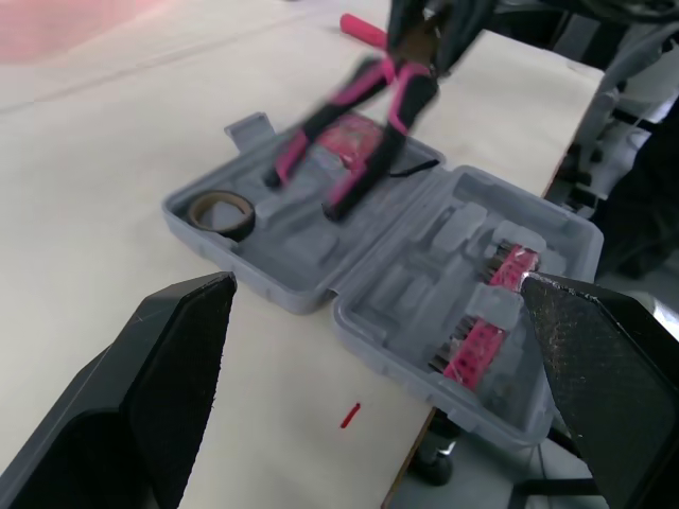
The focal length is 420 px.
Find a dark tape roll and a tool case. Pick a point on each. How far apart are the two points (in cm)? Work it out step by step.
Dark tape roll: pixel (237, 232), depth ~ 26.3 cm
Tool case: pixel (399, 267), depth ~ 26.5 cm
Difference in the image plane ~ 10.4 cm
Depth difference = 26.5 - 26.3 = 0.2 cm
Straight-line distance = sqrt(difference in the image plane**2 + depth difference**2) = sqrt(10.4**2 + 0.2**2) = 10.4 cm
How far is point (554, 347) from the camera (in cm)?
8.8
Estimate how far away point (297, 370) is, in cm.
21.4
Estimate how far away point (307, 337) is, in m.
0.23
